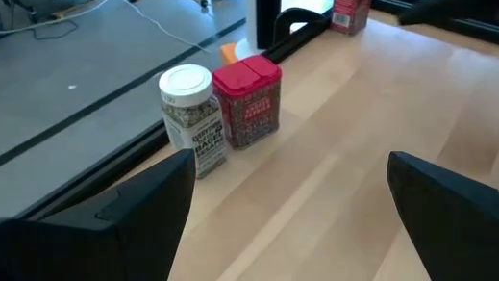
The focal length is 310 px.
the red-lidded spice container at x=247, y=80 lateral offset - 2 cm to the left
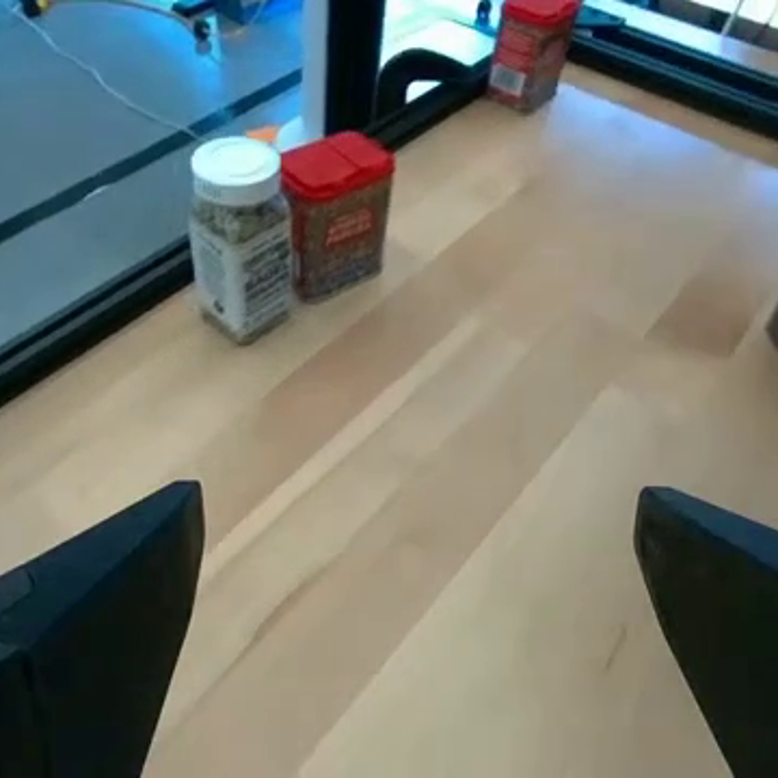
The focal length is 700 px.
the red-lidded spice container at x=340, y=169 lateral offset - 1 cm to the left
